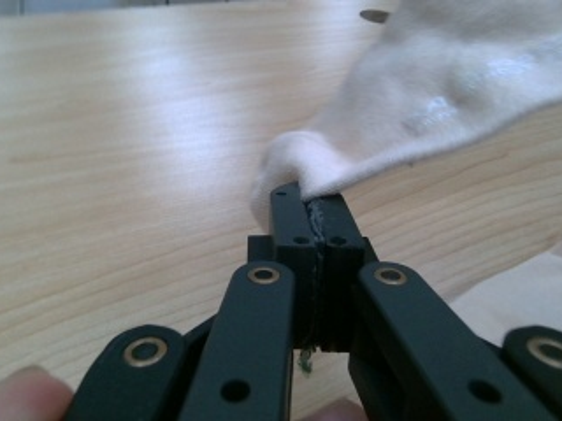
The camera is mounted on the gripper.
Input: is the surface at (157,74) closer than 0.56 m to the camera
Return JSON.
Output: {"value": true}
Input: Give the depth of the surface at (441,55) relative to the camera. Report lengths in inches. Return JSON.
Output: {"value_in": 4.7}
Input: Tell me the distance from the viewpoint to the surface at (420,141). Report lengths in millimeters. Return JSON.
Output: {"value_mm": 112}
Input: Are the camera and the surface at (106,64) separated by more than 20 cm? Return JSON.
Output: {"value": true}
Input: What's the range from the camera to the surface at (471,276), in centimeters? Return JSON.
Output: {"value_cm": 19.0}
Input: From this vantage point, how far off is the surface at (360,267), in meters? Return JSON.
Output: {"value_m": 0.084}
